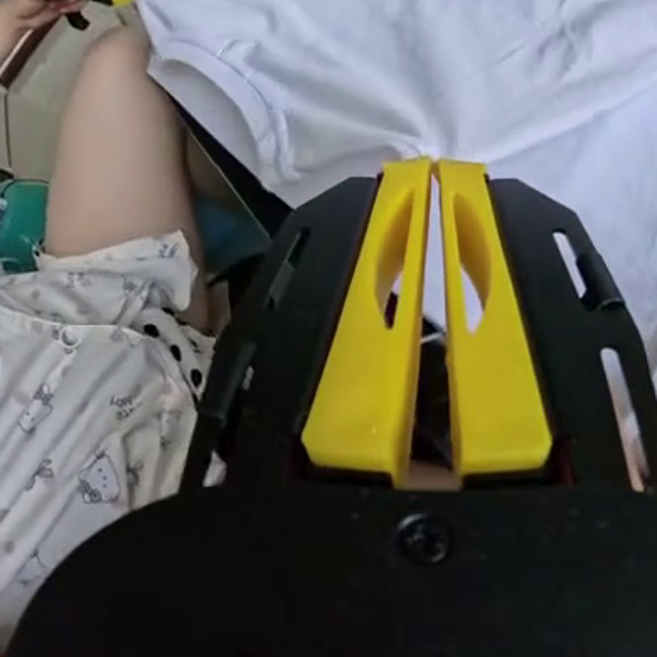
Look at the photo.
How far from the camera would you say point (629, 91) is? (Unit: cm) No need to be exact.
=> roughly 27 cm
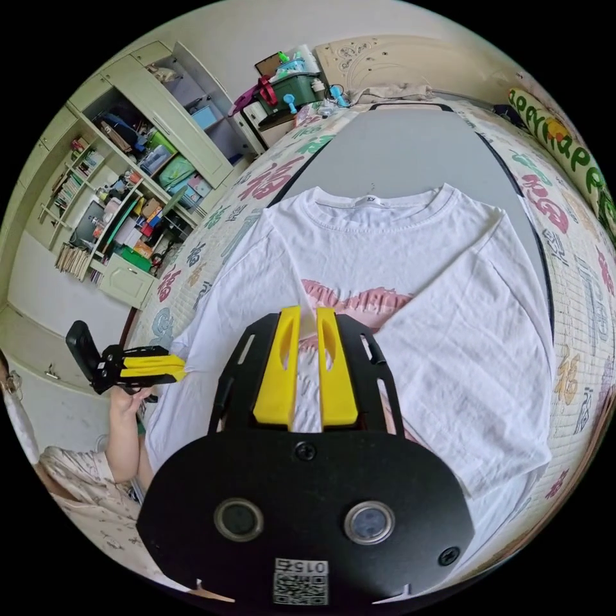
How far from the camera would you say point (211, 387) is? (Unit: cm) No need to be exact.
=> roughly 27 cm
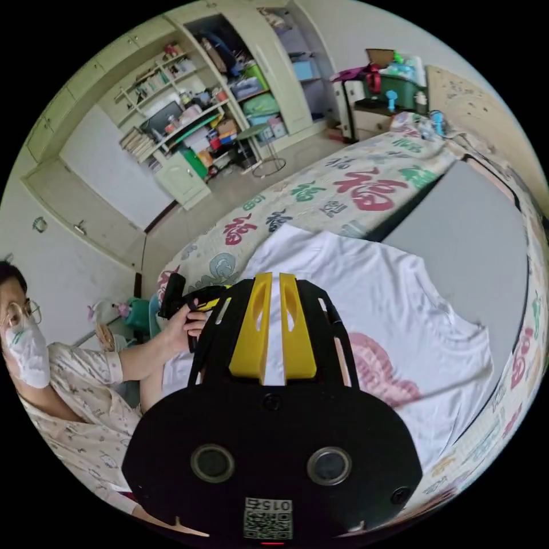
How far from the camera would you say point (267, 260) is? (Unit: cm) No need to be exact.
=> roughly 46 cm
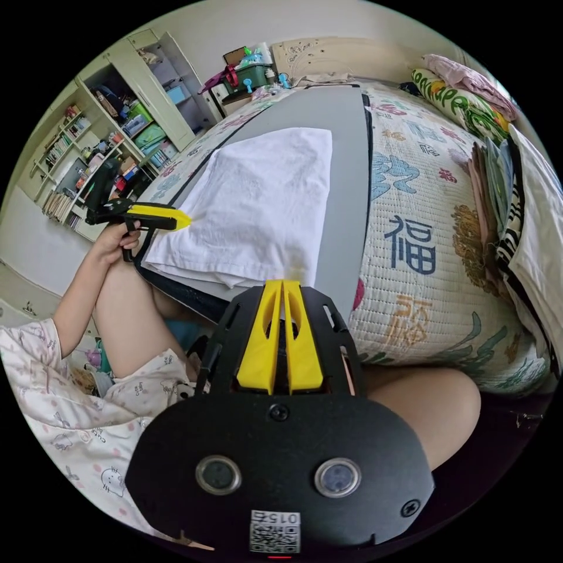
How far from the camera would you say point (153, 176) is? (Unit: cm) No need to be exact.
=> roughly 174 cm
